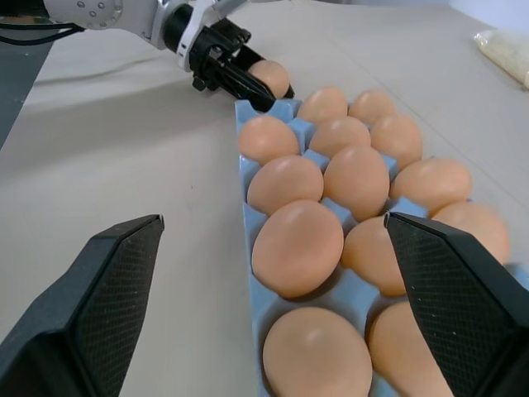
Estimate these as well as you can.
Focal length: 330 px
> the held egg how wide
Approx. 0.038 m.
> Where along the depth axis is the held egg, counting from the camera?
Approx. 0.311 m.
